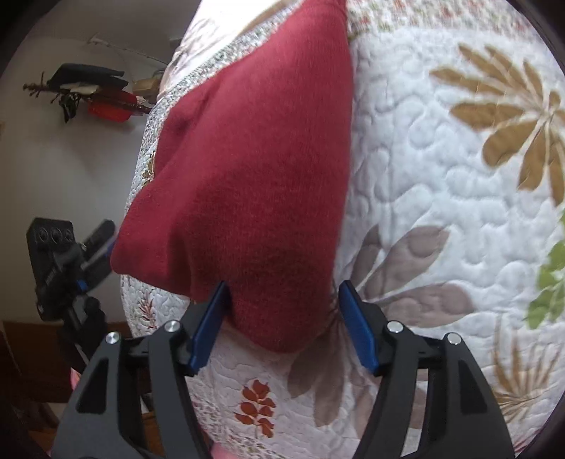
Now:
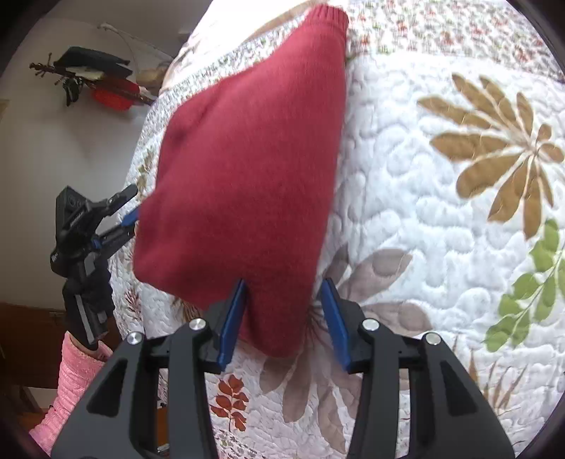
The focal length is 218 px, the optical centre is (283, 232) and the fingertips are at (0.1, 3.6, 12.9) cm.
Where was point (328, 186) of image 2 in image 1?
[344, 157]
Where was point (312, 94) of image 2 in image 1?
[321, 67]
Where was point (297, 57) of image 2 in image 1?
[300, 34]
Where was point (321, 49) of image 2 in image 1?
[323, 26]
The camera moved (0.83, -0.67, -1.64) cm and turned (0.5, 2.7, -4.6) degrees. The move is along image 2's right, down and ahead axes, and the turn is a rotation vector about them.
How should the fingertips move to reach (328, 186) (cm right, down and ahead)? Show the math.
Same point in image 1: (344, 157)
Lens distortion: too large to triangulate
Estimated depth ~ 13.0 cm
Right of the camera = (x - centre x) * depth / focal length = (328 - 283) * 13.0 / 218 = 2.7 cm
Down from the camera = (y - centre y) * depth / focal length = (186 - 232) * 13.0 / 218 = -2.7 cm
Offset = (right, down, depth) - fingertips = (2.7, -2.7, 13.0) - (0.1, 3.6, 12.9) = (2.6, -6.3, 0.1) cm
Between the fingers? no
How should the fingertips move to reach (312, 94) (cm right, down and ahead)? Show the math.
Same point in image 1: (321, 67)
Lens distortion: too large to triangulate
Estimated depth ~ 12.4 cm
Right of the camera ~ 1.9 cm
Down from the camera ~ -9.2 cm
Offset = (right, down, depth) - fingertips = (1.9, -9.2, 12.4) - (0.1, 3.6, 12.9) = (1.8, -12.8, -0.5) cm
Between the fingers? no
